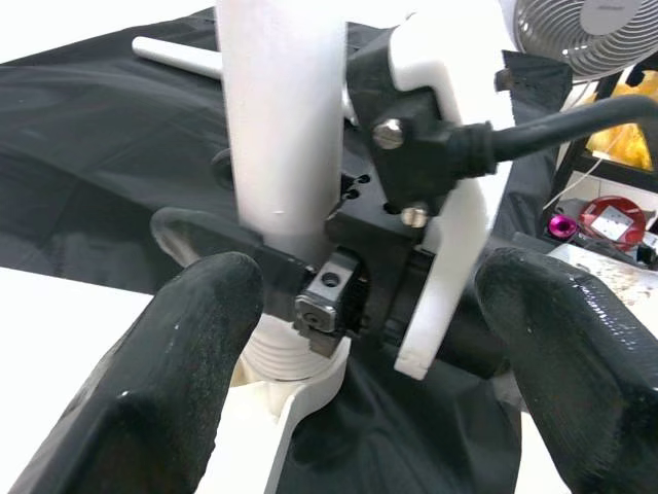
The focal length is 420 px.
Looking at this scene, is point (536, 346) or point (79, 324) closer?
point (536, 346)

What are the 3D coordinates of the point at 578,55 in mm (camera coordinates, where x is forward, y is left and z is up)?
(687, -403, 315)

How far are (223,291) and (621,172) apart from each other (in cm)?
121.5

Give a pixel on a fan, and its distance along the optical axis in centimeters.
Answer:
(608,36), 67.2 centimeters

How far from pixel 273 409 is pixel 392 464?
0.187ft

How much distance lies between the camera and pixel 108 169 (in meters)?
0.306

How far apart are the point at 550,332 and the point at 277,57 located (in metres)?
0.084

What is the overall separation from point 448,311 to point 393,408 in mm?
103

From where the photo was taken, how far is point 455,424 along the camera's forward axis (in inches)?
7.68

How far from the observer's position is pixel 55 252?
25.6cm

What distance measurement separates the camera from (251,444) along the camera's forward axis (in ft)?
0.557

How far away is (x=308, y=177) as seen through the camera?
0.401 ft

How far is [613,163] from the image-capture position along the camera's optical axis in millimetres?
1031

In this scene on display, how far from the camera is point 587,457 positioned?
2.47 inches

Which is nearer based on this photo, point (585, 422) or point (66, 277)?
point (585, 422)

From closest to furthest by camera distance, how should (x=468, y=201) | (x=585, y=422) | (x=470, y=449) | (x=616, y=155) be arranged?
(x=585, y=422) < (x=468, y=201) < (x=470, y=449) < (x=616, y=155)

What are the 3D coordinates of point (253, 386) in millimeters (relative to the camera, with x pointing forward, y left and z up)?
(187, 37, -64)

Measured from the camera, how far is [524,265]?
8.1 cm
